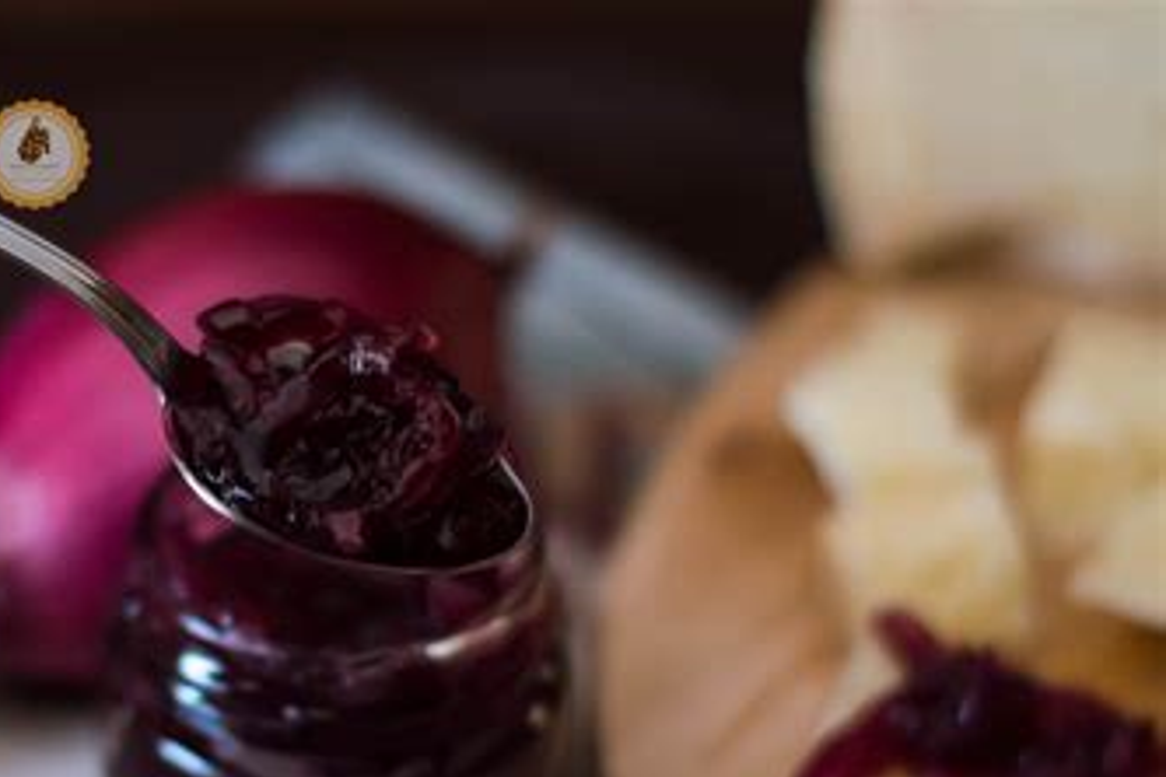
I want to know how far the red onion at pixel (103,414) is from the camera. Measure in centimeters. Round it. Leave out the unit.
45
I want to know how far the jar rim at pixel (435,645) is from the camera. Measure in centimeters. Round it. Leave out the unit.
40
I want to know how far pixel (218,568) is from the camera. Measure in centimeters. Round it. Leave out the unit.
40
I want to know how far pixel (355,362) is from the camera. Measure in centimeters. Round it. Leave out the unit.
37
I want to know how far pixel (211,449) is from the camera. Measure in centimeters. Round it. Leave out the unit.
37
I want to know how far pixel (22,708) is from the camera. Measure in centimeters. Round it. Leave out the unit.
48
